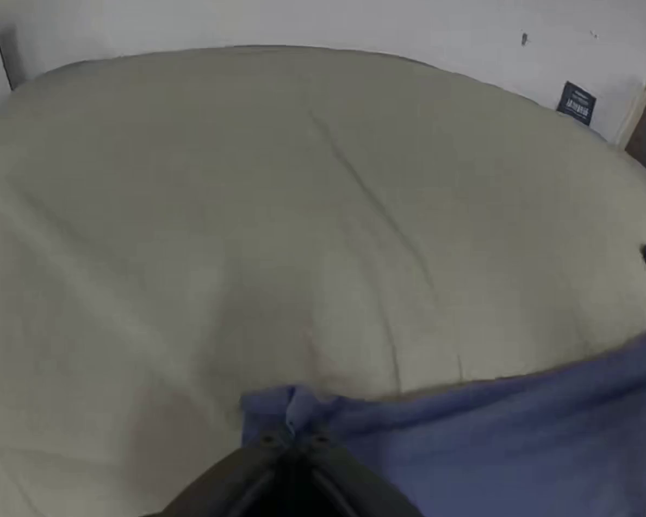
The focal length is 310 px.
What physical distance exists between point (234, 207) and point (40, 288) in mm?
137

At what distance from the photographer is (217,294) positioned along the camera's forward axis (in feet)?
0.493

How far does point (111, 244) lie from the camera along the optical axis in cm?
16.3

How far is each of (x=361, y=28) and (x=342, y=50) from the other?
0.303 ft

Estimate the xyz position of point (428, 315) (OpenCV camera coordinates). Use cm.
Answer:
(5.8, 3.0, 16.1)

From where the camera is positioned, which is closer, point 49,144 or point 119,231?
point 119,231

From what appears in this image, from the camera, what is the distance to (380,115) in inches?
13.66

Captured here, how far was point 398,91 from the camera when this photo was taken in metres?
0.449

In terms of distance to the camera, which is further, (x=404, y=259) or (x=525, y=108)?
(x=525, y=108)

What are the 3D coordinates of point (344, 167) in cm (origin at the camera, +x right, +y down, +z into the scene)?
(1.8, -7.5, 24.7)

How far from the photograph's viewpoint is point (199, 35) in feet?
2.196

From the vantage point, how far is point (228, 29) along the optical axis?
2.190 feet

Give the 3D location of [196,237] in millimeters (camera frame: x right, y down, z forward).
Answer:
(-75, -14, 175)

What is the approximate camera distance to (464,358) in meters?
0.146

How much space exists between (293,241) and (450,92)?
54.2 centimetres

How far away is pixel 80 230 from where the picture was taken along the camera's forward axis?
16.8cm

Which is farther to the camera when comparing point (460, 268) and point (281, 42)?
point (281, 42)

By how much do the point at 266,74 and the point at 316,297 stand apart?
434 millimetres

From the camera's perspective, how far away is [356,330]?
0.486 ft

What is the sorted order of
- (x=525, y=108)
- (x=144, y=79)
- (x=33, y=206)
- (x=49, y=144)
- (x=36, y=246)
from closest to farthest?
(x=36, y=246)
(x=33, y=206)
(x=49, y=144)
(x=144, y=79)
(x=525, y=108)

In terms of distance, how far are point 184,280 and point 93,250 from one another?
7.1 centimetres

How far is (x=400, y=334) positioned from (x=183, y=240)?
134 millimetres

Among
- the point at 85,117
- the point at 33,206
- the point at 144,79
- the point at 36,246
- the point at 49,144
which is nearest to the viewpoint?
the point at 36,246
